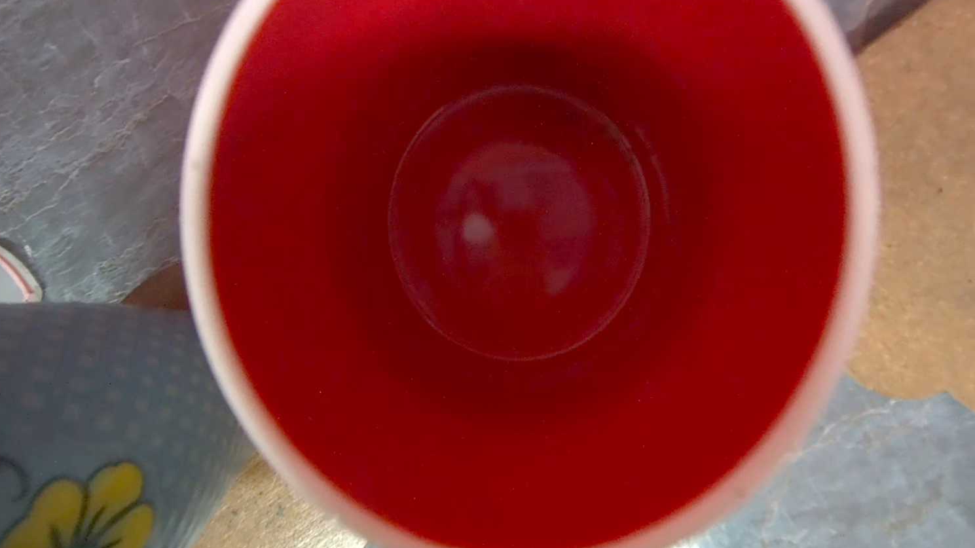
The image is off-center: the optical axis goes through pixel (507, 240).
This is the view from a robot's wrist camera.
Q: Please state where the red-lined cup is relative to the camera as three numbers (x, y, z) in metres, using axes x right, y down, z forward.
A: 0.007, -0.014, 0.127
